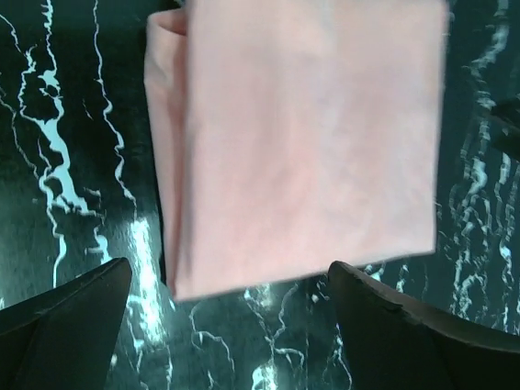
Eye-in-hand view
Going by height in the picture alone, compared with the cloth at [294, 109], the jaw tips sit lower.
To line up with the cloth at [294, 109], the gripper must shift right.
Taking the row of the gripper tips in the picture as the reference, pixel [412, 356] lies below it.
